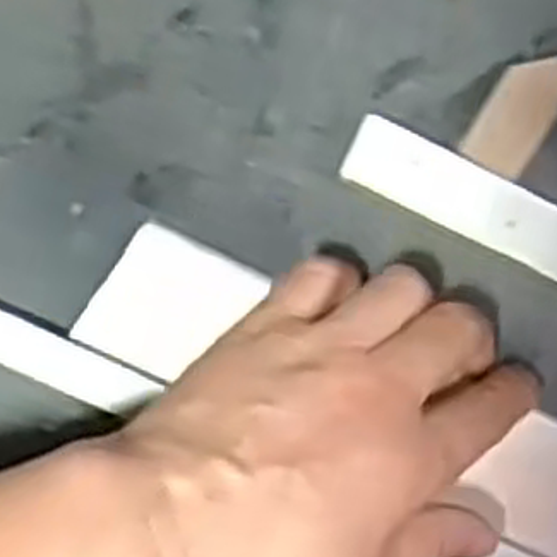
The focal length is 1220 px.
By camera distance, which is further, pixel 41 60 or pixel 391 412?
pixel 41 60

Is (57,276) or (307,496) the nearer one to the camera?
(307,496)

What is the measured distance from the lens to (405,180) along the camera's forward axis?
18.37 inches

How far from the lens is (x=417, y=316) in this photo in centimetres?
42.0

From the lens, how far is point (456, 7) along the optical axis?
48.5 centimetres

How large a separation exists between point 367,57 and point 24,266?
0.156m

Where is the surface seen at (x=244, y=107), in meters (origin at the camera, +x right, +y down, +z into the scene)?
(-0.013, -0.067, 0.483)

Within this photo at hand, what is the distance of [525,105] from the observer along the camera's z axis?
0.479 m

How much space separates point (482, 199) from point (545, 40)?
0.074m

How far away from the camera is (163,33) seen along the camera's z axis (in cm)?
48.3

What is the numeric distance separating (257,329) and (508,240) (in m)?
0.113

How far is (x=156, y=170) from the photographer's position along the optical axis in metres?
0.479

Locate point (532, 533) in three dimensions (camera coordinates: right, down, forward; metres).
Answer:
(0.099, 0.100, 0.466)

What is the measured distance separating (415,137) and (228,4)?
0.091 meters

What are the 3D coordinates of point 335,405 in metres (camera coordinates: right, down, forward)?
(0.018, 0.041, 0.392)

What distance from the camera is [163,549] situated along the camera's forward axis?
1.192 ft

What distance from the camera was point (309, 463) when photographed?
0.380 meters

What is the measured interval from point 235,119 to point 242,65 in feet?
0.070

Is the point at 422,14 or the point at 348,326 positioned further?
the point at 422,14

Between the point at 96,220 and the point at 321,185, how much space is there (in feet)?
0.289

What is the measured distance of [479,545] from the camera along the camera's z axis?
43.4 cm
